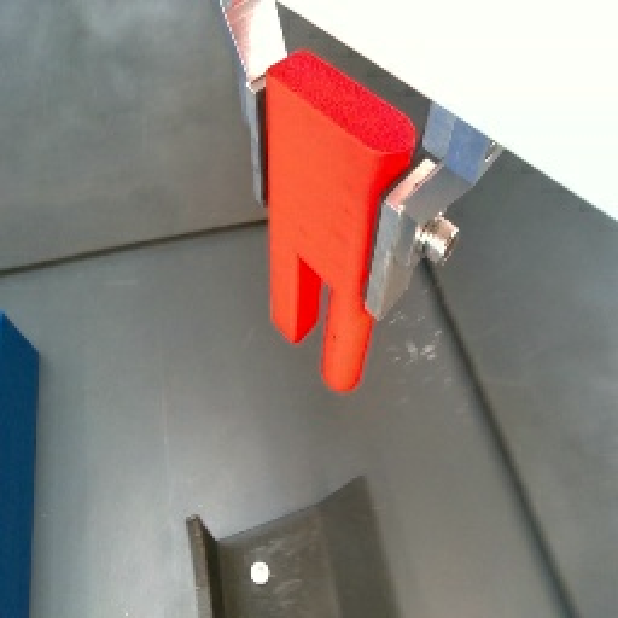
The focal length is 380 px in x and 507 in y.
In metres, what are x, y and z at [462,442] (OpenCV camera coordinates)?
(0.125, 0.077, 0.293)

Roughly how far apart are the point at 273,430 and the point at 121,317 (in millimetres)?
152

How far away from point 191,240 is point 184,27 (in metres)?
0.137

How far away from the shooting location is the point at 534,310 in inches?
11.27

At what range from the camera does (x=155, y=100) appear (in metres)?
0.326

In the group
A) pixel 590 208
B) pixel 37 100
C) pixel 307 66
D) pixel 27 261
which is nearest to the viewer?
pixel 307 66

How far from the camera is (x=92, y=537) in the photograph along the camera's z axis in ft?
0.830

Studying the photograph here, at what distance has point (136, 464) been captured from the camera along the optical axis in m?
0.274

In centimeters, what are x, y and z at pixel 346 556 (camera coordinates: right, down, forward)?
(2.8, 11.7, 23.9)

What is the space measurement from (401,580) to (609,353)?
18.0 cm

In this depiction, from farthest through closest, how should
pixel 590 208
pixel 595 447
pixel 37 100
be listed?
pixel 37 100
pixel 590 208
pixel 595 447

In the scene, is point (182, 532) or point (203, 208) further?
point (203, 208)

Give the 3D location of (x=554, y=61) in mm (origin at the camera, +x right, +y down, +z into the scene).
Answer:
(41, -31, 61)

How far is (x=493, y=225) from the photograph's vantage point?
0.318m

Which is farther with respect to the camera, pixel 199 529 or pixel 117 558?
pixel 117 558

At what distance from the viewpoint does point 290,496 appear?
0.271 metres

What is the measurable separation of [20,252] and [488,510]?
41.5cm

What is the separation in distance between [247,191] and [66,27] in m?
0.173

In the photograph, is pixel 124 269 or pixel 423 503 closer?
pixel 423 503

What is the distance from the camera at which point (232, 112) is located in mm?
341

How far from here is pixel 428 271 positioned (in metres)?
0.360

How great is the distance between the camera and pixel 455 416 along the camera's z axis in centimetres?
30.2

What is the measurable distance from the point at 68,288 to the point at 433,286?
330mm
